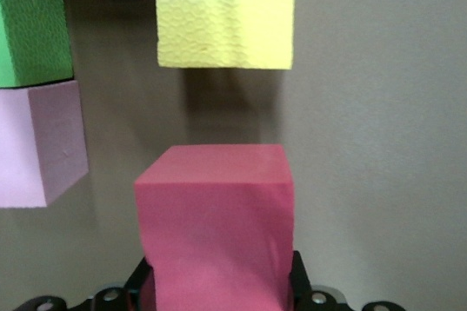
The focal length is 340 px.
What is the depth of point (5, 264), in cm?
26.3
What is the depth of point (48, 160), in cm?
18.1
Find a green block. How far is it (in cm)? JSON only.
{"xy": [16, 20], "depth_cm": 15.9}
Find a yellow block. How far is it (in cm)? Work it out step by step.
Location: (226, 3)
Endpoints: (156, 3), (294, 3)
Size in pixels = 294 - 156 = 138 px
Real size ≈ 5.8 cm
Depth = focal length × real size / size in pixels = 340 × 5.8 / 138 = 14.3 cm
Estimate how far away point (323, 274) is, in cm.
24.2
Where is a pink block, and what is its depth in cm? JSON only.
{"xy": [21, 142], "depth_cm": 16.8}
